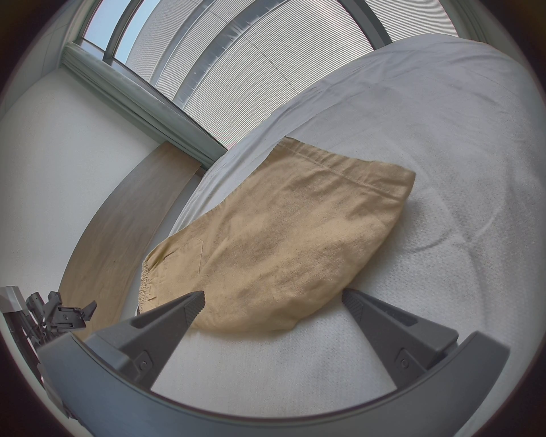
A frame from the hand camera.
camera range to point column 396, row 178: 8.3 centimetres
point column 173, row 119 observed depth: 83.9 centimetres
depth difference (point column 240, row 251 farther than point column 277, row 292): 5.7 centimetres
point column 188, row 140 vs point column 380, row 136 farther: point column 188, row 140
